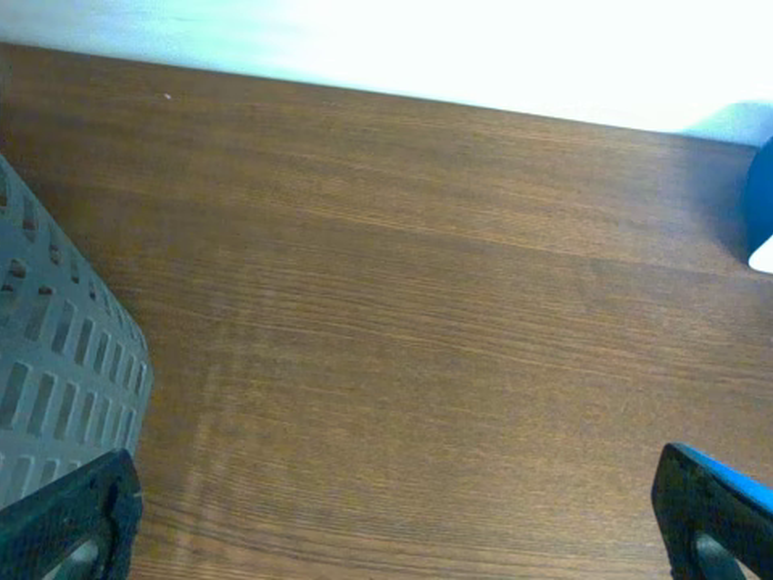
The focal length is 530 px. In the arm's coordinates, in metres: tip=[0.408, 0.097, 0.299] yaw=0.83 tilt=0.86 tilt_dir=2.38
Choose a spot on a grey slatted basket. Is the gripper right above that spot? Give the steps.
Grey slatted basket: pixel (18, 371)
Where the gripper would land: (383, 504)
Gap right in the picture ≈ -0.159 m
Gap up in the picture ≈ 0.048 m
Picture right, in the arm's axes = (cos(yaw), sin(yaw)) = (cos(0.83), sin(0.83)) = (0.675, 0.738)
Picture up, in the arm's axes = (-sin(yaw), cos(yaw)) = (-0.738, 0.675)
Move = gap right · picture right + gap up · picture up = -0.159 · (0.675, 0.738) + 0.048 · (-0.738, 0.675) = (-0.143, -0.085) m
Goal = tip + move = (0.408, 0.097) + (-0.143, -0.085) = (0.265, 0.012) m
Length of the move = √((-0.143)² + (-0.085)²) = 0.166 m
Lined up (within 0.02 m)? 0.166 ≥ 0.02, so no
